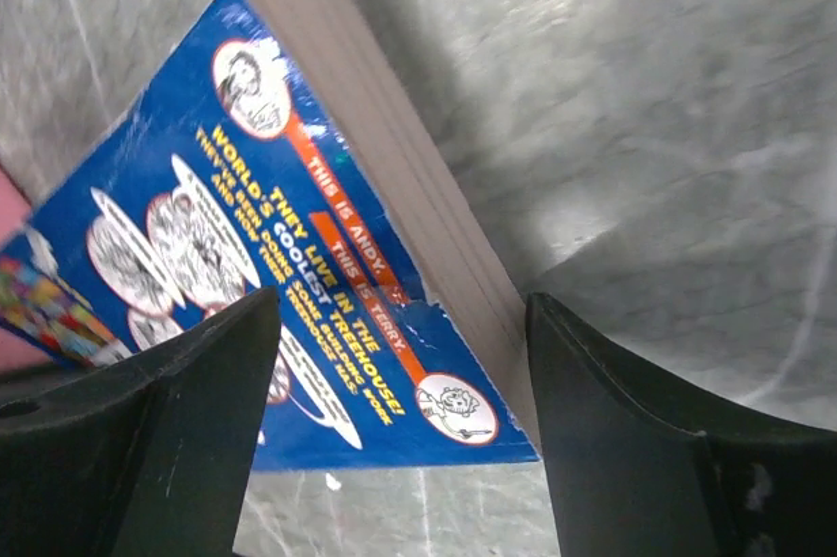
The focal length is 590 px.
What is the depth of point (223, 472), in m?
0.110
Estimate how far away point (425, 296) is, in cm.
13.7
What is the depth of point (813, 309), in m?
0.117
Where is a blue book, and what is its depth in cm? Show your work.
Position in the image: (265, 180)
Endpoints: (123, 118), (507, 461)
Apparent size = sqrt((507 - 123)**2 + (461 - 118)**2) = 515 px
Actual size ~ 13.7 cm
Distance = focal length * actual size / apparent size = 590 * 13.7 / 515 = 15.7 cm
